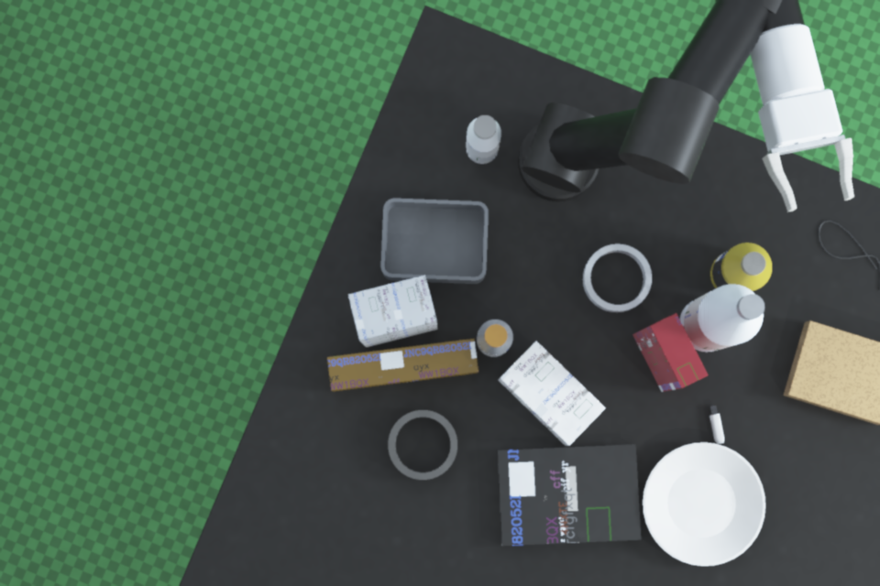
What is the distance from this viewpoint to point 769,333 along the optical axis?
2.012m

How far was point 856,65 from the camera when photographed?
282.9cm

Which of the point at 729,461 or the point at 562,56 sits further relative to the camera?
the point at 562,56

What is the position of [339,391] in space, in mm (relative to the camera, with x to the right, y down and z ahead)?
(-139, 136, 2007)

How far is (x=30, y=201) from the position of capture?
281.1 cm

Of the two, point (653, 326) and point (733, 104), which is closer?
point (653, 326)

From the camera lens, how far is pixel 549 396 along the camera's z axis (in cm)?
193.6

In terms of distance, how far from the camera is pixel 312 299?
79.49 inches

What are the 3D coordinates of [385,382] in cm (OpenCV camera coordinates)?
(-7.4, 12.1, 196.8)

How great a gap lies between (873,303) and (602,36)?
101.2 cm

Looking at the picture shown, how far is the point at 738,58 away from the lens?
5.403 ft

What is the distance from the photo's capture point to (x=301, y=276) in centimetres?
279.5

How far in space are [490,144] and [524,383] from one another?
32.2 cm

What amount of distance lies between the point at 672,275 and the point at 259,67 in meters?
1.137

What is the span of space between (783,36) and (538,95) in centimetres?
45.5

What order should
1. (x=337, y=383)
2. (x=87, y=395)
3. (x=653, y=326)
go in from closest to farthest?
(x=653, y=326)
(x=337, y=383)
(x=87, y=395)

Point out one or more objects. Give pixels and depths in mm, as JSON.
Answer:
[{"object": "tray", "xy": [434, 240], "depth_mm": 2023}]

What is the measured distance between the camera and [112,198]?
2.811 metres
